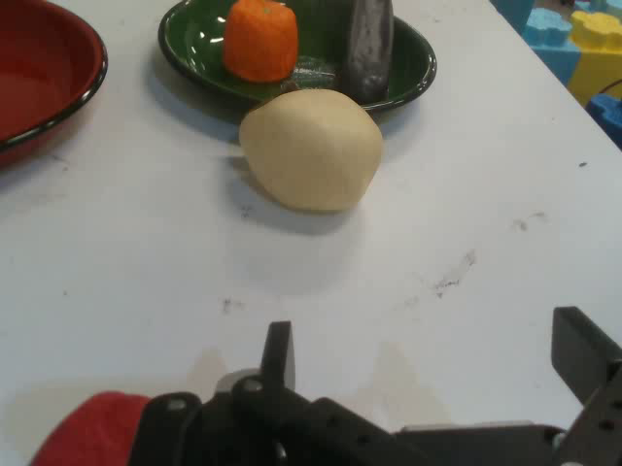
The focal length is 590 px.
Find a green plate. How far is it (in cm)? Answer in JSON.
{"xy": [190, 33], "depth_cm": 49.7}
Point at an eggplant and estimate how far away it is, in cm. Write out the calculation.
Location: (363, 82)
Edges: (347, 48), (391, 54)
Apparent size = sqrt((391 - 347)**2 + (54 - 48)**2) = 44 px
Physical size ~ 3.5 cm
Depth = focal length * physical size / apparent size = 590 * 3.5 / 44 = 46.9 cm
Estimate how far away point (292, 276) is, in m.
0.329
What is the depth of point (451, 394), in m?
0.285
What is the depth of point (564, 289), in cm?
35.1
